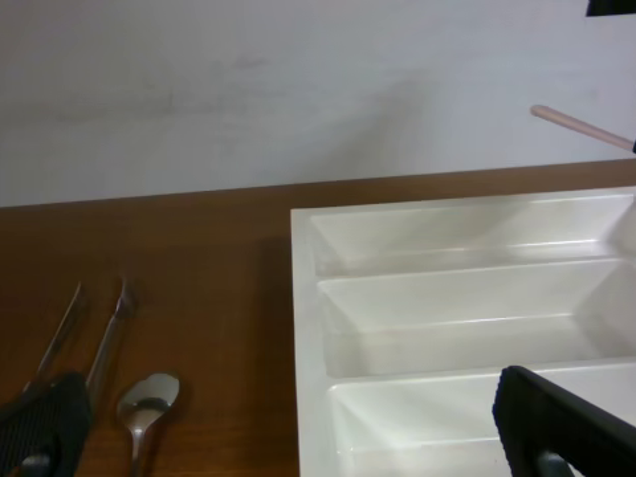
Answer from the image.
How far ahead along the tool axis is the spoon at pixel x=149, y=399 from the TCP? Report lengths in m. About 0.152 m along the axis.
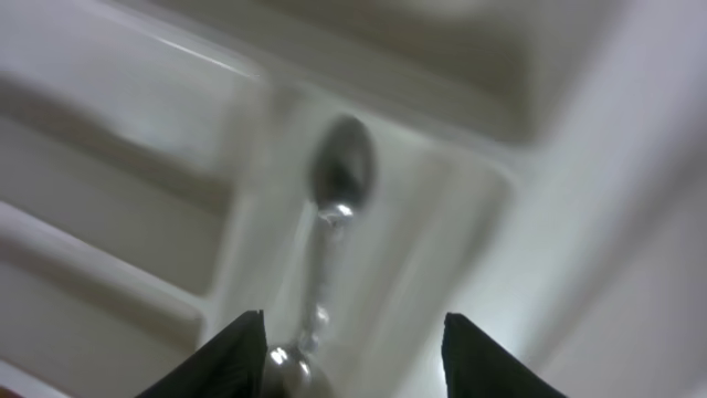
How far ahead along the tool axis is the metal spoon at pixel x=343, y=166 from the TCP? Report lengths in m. About 0.084 m along the axis.
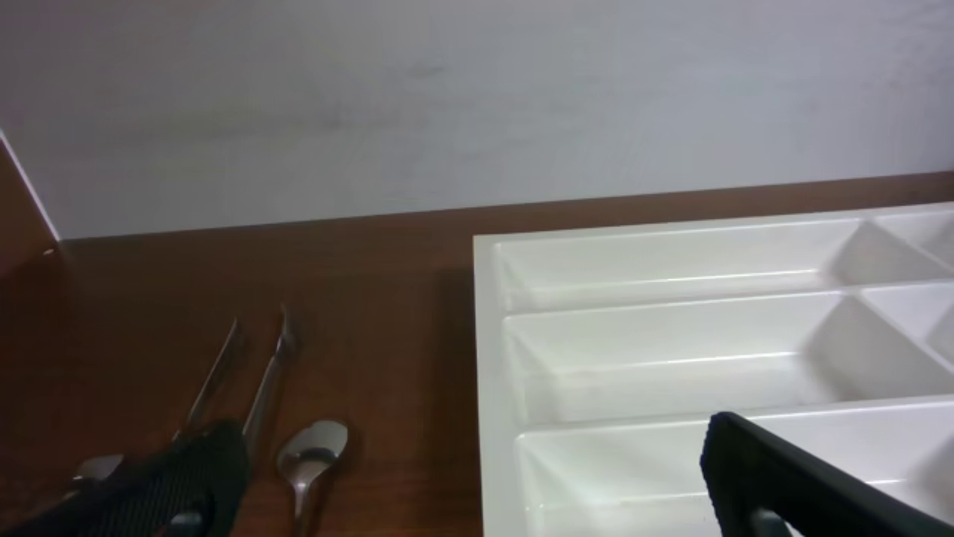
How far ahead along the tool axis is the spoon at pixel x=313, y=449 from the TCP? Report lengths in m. About 0.152 m along the axis.
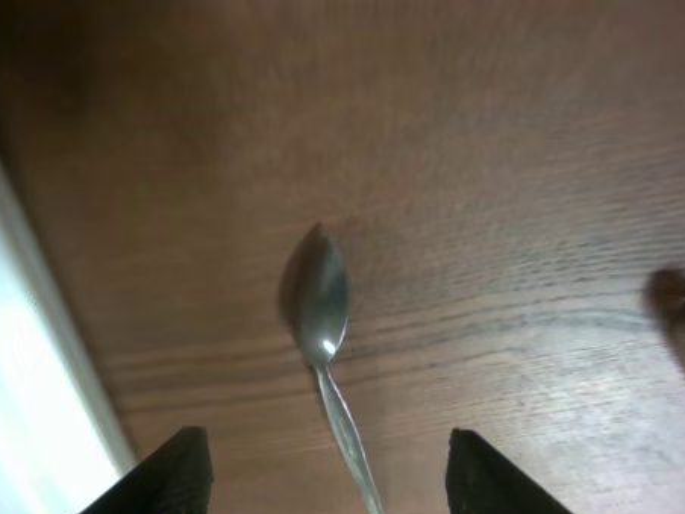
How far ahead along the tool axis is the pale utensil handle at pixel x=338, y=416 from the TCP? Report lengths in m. About 0.087 m along the axis.
